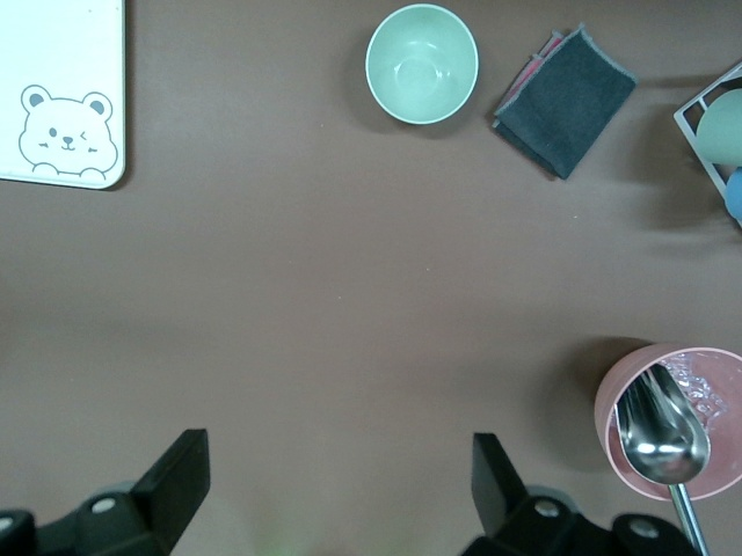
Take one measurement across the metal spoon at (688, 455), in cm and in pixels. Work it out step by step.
Physical span ≈ 8.0 cm
Edge pixels: (651, 480), (709, 441)
Apparent span = √((709 - 651)² + (480 - 441)²) = 70 px
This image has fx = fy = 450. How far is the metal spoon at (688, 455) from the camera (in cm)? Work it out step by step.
Distance = focal length · physical span / apparent span = 450 · 8.0 / 70 = 51.4 cm
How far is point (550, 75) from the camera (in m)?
0.504
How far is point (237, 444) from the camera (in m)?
0.607
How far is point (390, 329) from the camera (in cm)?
57.8
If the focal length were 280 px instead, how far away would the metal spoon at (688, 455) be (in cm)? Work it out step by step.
Distance = focal length · physical span / apparent span = 280 · 8.0 / 70 = 32.0 cm
